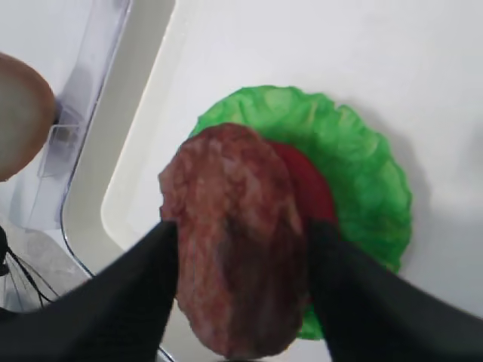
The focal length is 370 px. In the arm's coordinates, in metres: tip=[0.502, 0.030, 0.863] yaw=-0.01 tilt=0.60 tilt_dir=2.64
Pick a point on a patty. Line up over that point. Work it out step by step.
Patty: pixel (233, 264)
Spot straight below the gripper: (242, 244)
Offset right in the image ≈ 0.004 m
Offset up in the image ≈ -0.002 m
Image right, in the arm's axes = (cos(yaw), sin(yaw)) = (cos(-0.01), sin(-0.01)) = (1.000, -0.010)
Image up, in the arm's axes = (-sin(yaw), cos(yaw)) = (0.010, 1.000)
Move = offset right × image right + offset up × image up = 0.004 × (1.000, -0.010) + (-0.002) × (0.010, 1.000) = (0.004, -0.002) m
Target = tip + move = (0.502, 0.030) + (0.004, -0.002) = (0.506, 0.028) m
Length of the move = √(0.004² + (-0.002)²) = 0.004 m
Already lined up (within 0.02 m)? 0.004 < 0.02, so yes
